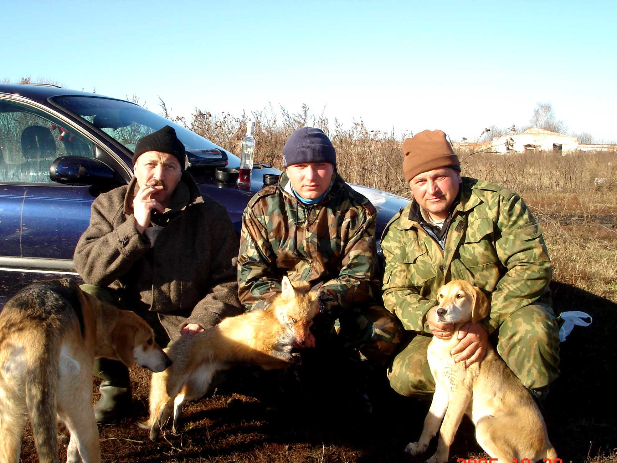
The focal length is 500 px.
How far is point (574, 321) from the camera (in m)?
4.633
